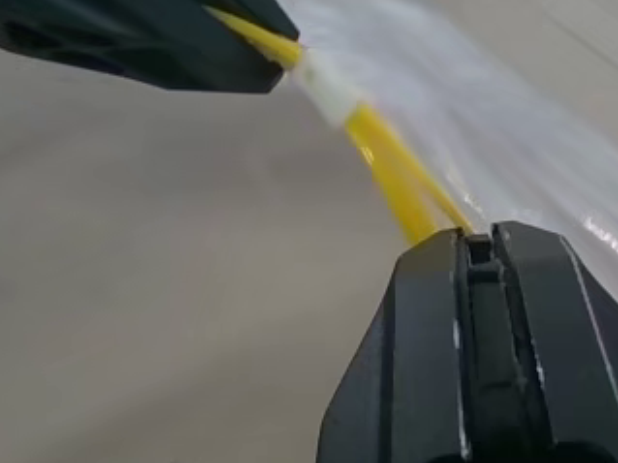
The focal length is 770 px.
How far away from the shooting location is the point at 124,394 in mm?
169

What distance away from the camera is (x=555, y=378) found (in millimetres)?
63

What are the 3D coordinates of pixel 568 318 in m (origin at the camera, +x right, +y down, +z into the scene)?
(0.024, 0.008, 0.069)

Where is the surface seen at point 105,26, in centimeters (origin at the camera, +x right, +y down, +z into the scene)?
(-3.1, -3.2, 12.0)

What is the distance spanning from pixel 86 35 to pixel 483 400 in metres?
0.088

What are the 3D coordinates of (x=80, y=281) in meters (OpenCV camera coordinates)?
(-0.052, 0.011, 0.184)

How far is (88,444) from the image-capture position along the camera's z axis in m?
0.162

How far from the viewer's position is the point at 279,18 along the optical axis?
13.7 cm

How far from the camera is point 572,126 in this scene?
0.232 m

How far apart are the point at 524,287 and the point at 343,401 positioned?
20 millimetres

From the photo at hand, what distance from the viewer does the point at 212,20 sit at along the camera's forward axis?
5.03 inches

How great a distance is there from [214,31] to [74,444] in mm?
88

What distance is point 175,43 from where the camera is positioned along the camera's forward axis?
12.4 cm

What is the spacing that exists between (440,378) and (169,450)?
0.109 metres

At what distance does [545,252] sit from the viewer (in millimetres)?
79

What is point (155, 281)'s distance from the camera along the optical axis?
18.6 cm
